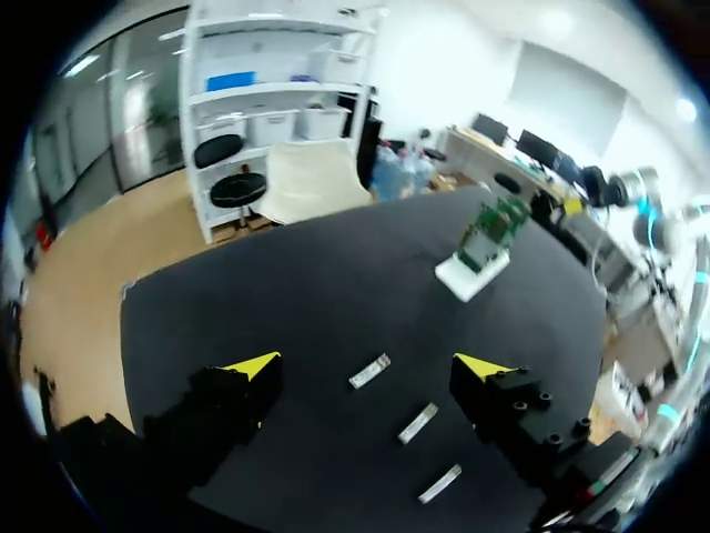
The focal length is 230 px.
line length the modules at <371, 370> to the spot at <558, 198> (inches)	100
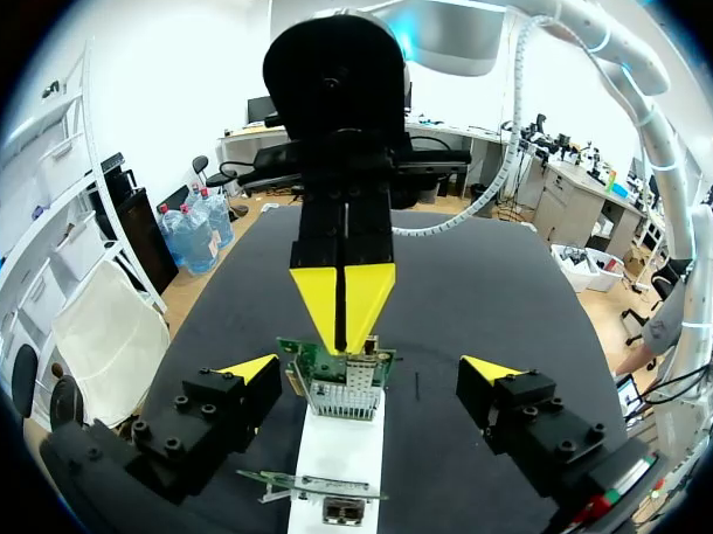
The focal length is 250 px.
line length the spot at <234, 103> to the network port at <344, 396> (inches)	123
